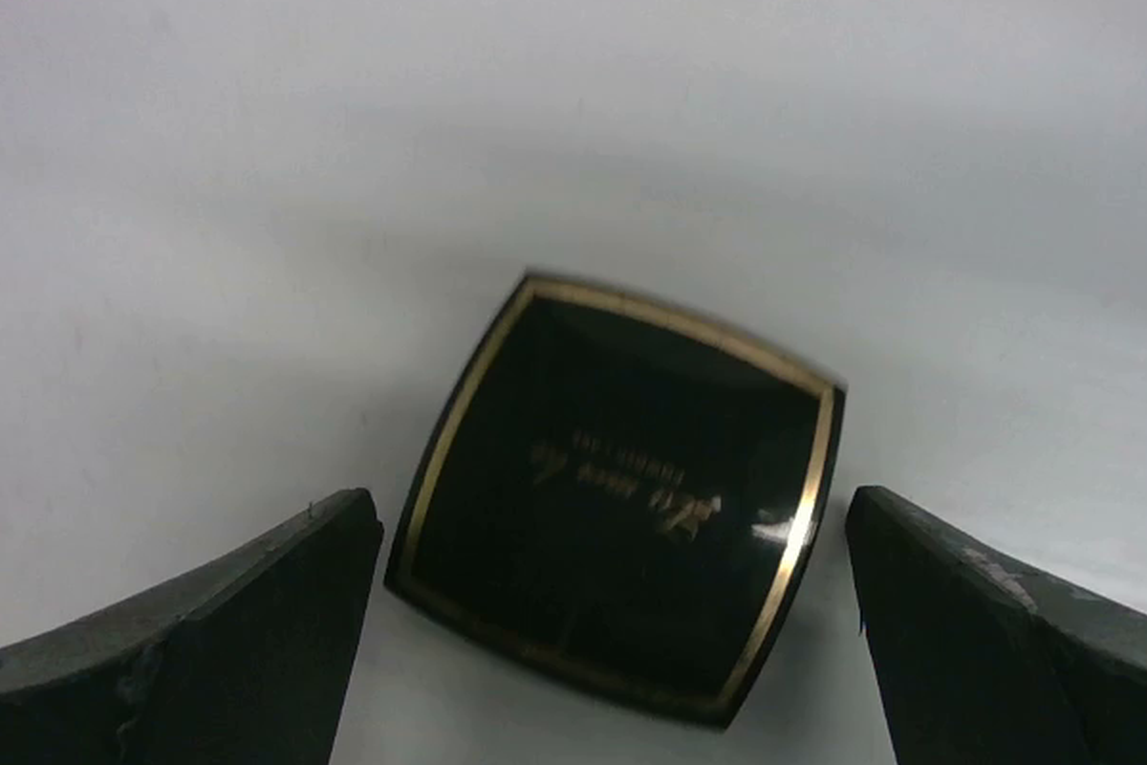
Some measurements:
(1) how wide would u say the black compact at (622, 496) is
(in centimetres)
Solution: 6.6
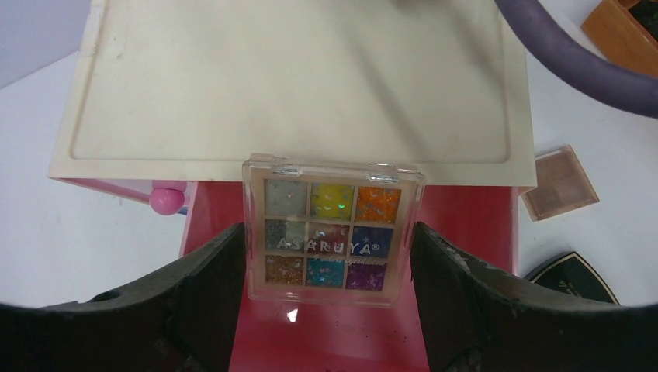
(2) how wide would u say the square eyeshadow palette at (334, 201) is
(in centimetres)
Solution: 6.6
